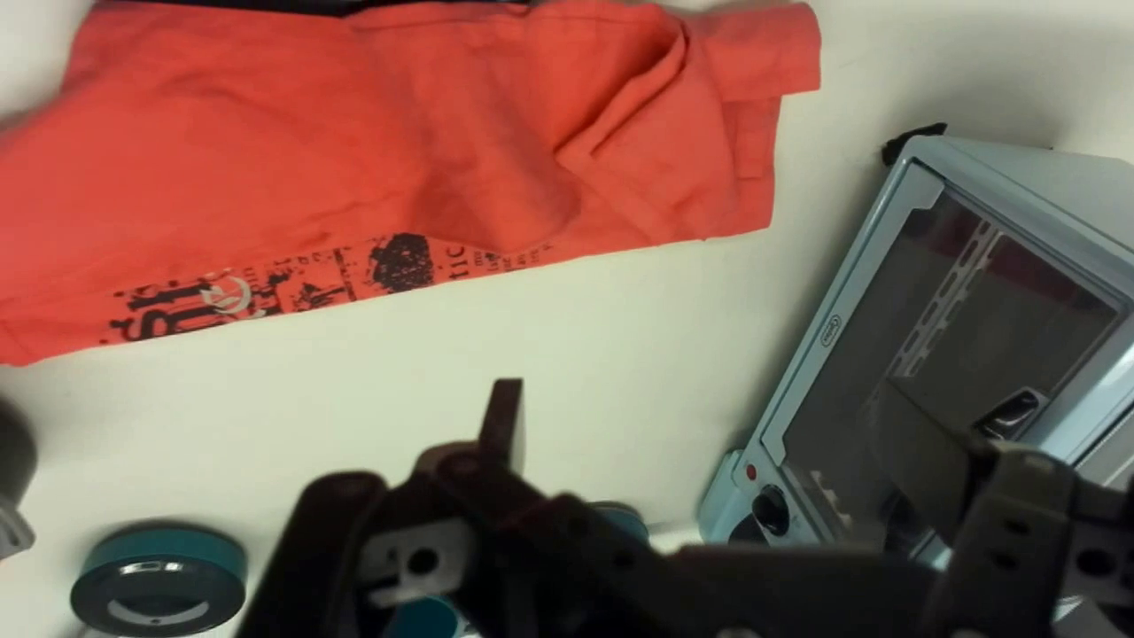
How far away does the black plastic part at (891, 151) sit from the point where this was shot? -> 0.431 meters
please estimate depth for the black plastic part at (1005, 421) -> 0.322 meters
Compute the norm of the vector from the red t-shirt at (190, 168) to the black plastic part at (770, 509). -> 0.462 meters
